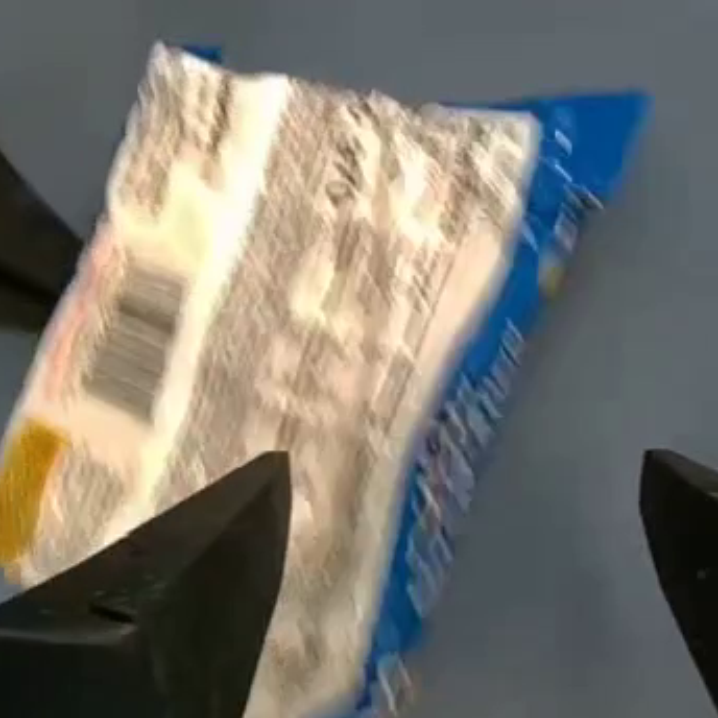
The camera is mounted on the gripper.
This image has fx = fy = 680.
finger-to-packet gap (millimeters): 50
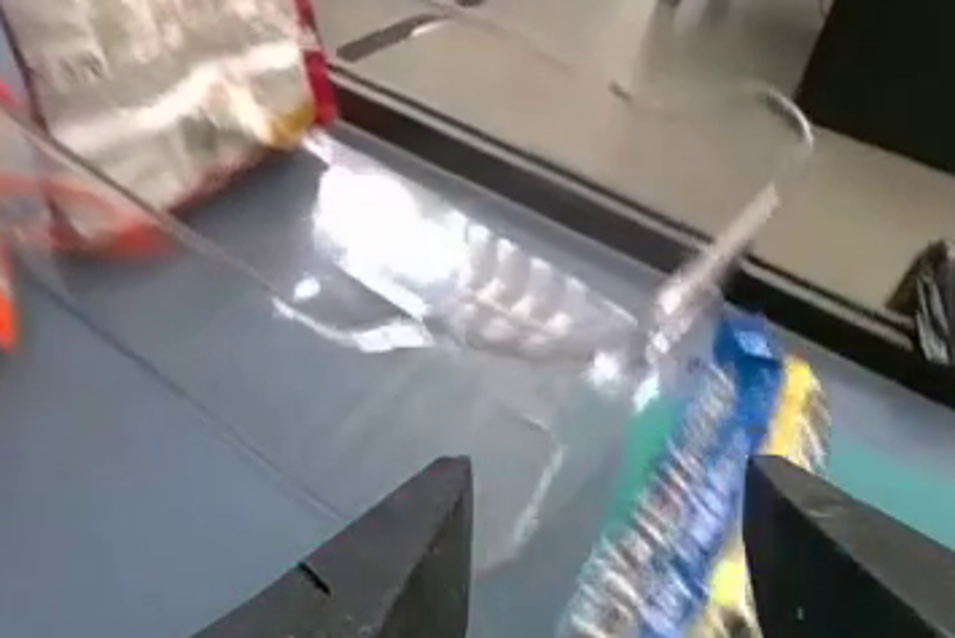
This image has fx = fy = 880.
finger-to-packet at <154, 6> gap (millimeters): 263
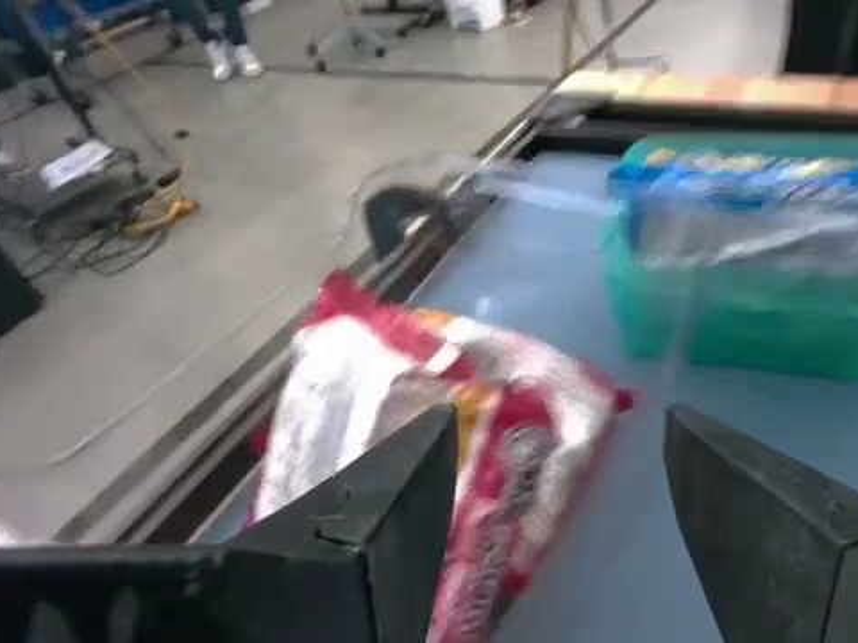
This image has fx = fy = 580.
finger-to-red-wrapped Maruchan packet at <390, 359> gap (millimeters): 88
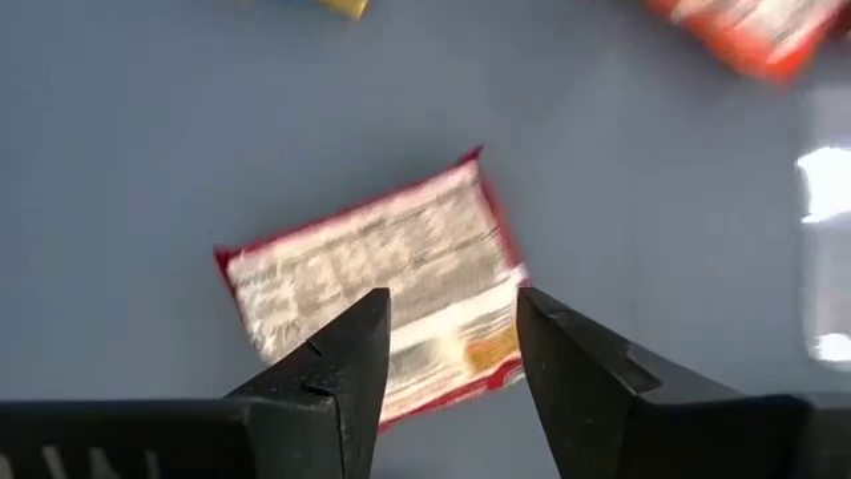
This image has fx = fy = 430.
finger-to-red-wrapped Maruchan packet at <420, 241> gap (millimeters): 84
